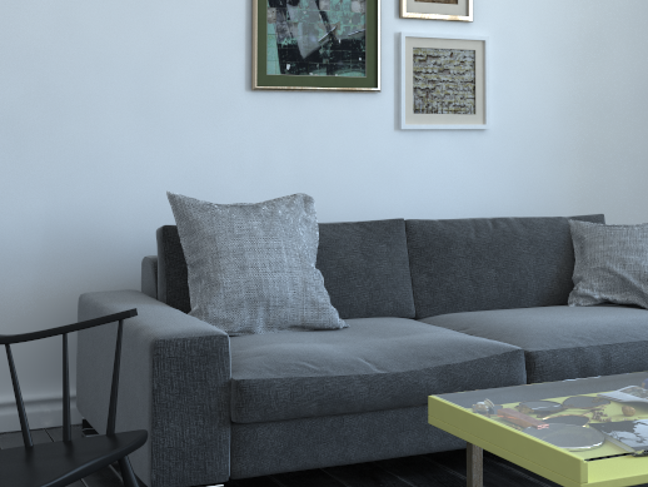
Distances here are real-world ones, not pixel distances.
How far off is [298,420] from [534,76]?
224cm

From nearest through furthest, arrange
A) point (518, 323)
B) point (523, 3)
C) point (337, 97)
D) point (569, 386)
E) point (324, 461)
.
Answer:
point (324, 461)
point (518, 323)
point (337, 97)
point (523, 3)
point (569, 386)

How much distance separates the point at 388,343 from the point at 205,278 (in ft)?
2.04

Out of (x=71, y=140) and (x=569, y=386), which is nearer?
(x=71, y=140)

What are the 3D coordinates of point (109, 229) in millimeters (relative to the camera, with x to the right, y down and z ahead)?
(-787, -56, 4124)

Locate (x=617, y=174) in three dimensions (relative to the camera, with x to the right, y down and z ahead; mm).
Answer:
(1350, -313, 5023)

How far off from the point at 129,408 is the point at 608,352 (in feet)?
4.96

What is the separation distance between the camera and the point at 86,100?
405 cm

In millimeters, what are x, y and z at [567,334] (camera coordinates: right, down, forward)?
(794, 295, 3637)

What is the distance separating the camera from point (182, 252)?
3.84 meters

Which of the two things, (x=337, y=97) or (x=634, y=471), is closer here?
(x=634, y=471)

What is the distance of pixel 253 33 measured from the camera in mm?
4257

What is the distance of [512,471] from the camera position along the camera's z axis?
3.49 meters

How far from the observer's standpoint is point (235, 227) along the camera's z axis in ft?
12.1

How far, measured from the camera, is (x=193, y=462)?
3103 millimetres

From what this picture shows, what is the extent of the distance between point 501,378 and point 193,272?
3.42 ft

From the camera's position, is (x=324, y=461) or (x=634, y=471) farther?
(x=324, y=461)

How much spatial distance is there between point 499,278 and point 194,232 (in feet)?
4.17

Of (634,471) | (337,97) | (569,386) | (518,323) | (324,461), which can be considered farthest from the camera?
(569,386)

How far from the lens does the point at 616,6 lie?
4.96 metres

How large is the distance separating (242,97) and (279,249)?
85 cm

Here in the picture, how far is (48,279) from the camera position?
405cm

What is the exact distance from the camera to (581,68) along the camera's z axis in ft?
16.1
